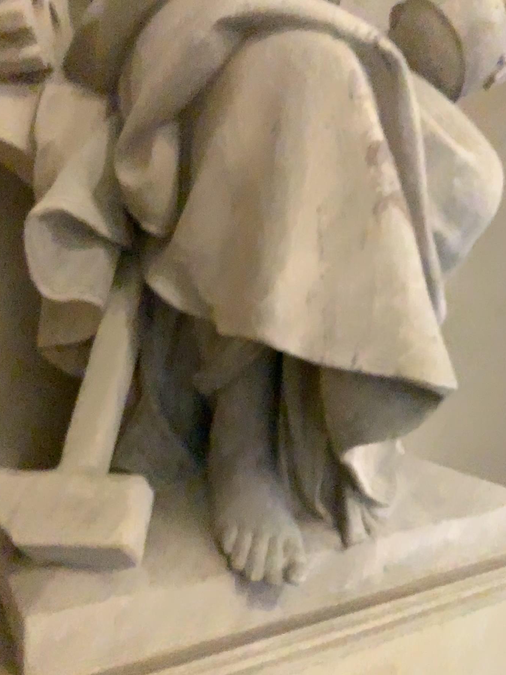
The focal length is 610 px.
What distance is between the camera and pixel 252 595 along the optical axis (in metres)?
1.27

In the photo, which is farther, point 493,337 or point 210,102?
point 493,337

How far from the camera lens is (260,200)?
102 centimetres

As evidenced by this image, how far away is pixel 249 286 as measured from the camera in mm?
1001

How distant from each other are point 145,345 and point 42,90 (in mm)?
675

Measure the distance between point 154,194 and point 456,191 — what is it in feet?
2.23

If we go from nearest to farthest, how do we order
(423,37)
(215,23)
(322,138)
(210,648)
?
1. (322,138)
2. (215,23)
3. (210,648)
4. (423,37)

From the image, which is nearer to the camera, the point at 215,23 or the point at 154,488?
the point at 215,23

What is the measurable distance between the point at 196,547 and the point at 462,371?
5.62 feet

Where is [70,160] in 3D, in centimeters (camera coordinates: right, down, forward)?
(-44, -43, 146)

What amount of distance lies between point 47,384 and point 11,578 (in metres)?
0.95

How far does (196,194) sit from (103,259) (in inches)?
14.1

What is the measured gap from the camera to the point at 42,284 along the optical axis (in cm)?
133

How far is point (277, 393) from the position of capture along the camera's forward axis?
135 cm

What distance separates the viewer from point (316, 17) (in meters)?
1.03

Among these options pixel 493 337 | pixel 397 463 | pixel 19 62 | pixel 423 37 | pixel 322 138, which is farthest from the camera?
pixel 493 337

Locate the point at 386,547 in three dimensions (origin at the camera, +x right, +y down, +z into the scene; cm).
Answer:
(33, 52, 150)

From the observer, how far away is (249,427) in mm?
1384

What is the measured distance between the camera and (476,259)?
2657 millimetres

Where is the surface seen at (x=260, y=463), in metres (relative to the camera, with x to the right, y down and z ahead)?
(0.02, 0.29, 1.38)

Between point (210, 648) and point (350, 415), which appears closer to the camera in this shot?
point (350, 415)

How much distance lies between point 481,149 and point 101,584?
127 centimetres

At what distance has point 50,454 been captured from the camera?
201 centimetres
